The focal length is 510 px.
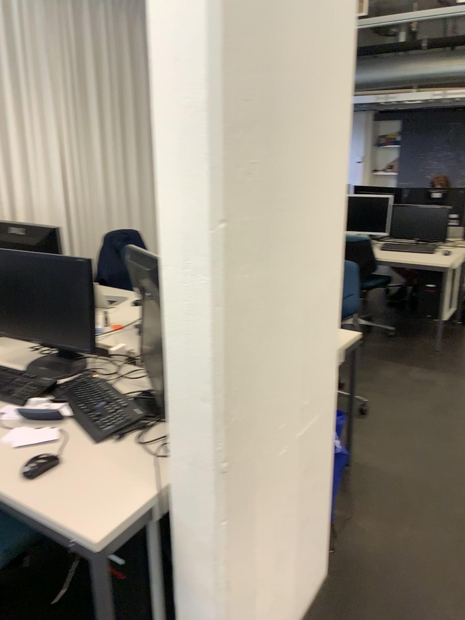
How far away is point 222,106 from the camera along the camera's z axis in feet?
3.28

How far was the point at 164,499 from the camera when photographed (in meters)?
1.39

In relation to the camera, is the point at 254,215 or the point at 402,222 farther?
the point at 402,222

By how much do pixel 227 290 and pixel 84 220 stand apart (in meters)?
3.46

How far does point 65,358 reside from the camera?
2.15m

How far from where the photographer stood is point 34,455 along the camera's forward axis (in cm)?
149

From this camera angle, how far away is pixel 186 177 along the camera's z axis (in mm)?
1025

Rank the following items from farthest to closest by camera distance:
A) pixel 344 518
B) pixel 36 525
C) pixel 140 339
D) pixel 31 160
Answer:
pixel 31 160
pixel 344 518
pixel 140 339
pixel 36 525

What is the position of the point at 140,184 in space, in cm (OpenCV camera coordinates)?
(-85, -111, 478)

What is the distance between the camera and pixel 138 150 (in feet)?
15.6

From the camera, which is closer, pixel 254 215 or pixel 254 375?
pixel 254 215

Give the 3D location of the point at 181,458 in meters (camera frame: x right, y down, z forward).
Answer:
(-0.12, 0.37, 1.25)

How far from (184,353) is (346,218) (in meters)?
4.03

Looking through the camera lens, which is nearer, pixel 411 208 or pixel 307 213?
pixel 307 213

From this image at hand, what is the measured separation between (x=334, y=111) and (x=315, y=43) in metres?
0.20

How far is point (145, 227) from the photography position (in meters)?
4.96

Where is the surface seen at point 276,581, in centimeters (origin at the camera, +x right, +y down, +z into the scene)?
(14, 87, 160)

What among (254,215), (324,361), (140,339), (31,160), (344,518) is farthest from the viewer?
(31,160)

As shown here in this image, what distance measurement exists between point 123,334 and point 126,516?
4.43 ft

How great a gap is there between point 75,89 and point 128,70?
0.67 metres

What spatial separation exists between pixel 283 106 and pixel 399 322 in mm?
3715

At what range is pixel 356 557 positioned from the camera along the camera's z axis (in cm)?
208

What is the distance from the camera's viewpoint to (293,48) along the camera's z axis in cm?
119
